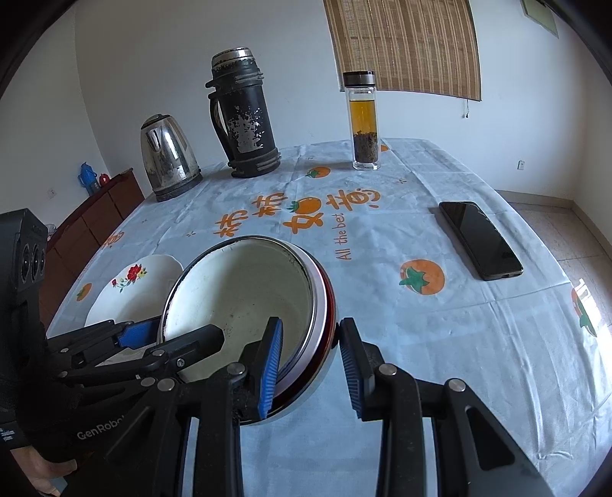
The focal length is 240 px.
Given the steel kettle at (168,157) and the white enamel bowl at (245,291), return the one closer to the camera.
The white enamel bowl

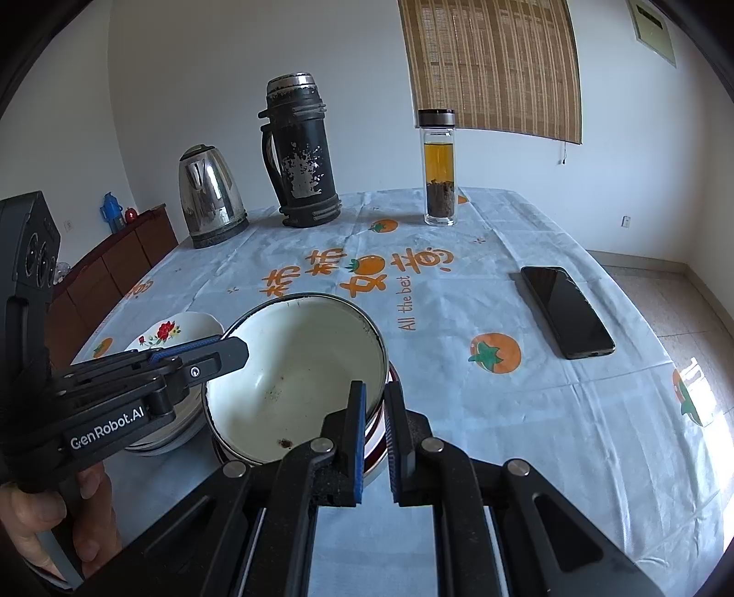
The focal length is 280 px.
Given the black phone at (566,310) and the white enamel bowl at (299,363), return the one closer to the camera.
The white enamel bowl

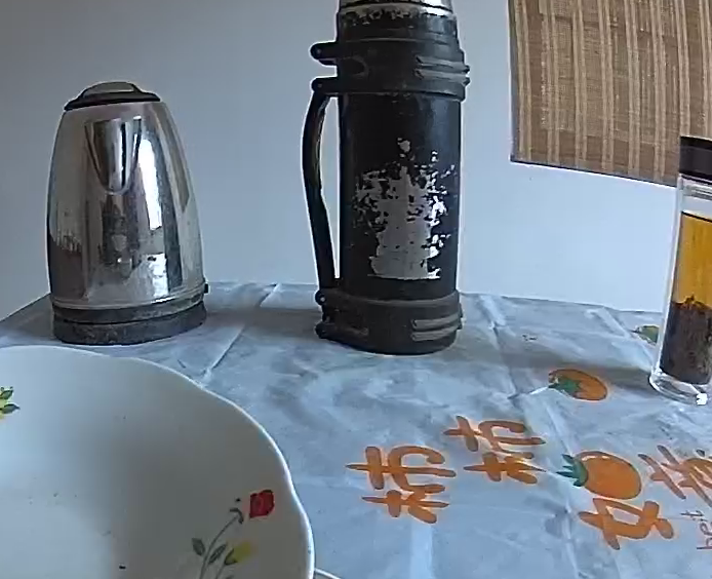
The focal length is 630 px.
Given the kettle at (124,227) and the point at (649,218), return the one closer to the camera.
The kettle at (124,227)

